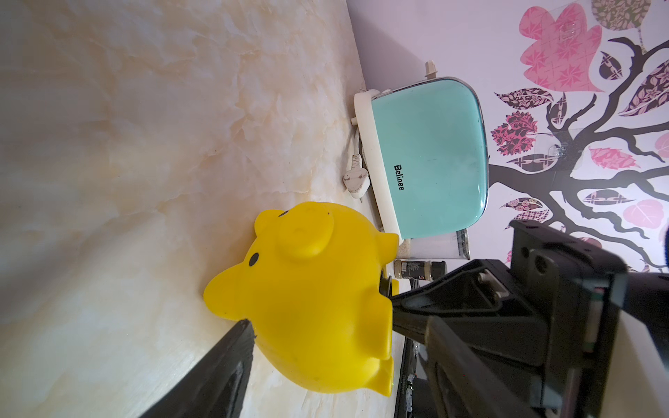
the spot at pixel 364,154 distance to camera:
40.9 centimetres
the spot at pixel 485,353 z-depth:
12.9 centimetres
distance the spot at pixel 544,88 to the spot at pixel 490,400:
61.8 centimetres
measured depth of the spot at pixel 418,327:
14.2 centimetres
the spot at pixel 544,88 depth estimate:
47.1 centimetres
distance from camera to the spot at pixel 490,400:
5.8 centimetres
